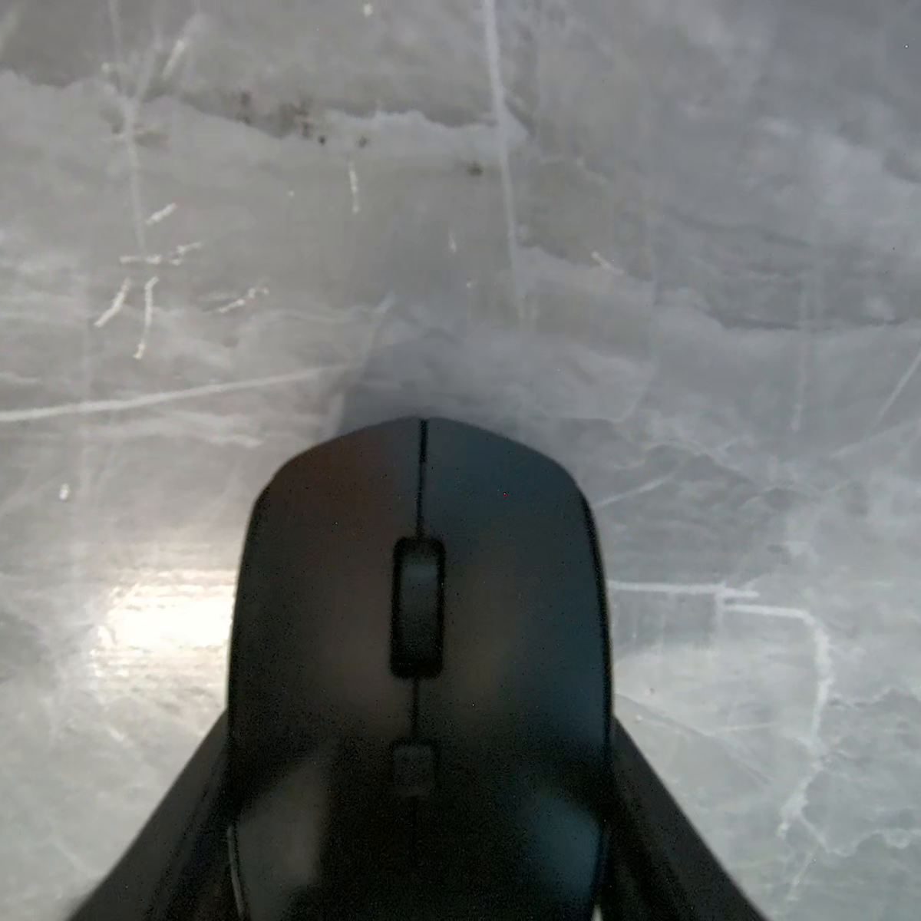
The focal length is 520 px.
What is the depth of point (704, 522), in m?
0.105
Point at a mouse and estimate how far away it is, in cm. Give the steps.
Position in the image: (423, 721)
Edges: (229, 669), (610, 669)
Apparent size = 610 − 229 = 381 px
Real size ≈ 5.3 cm
Depth = focal length × real size / apparent size = 520 × 5.3 / 381 = 7.2 cm
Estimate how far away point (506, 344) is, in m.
0.093
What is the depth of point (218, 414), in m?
0.092
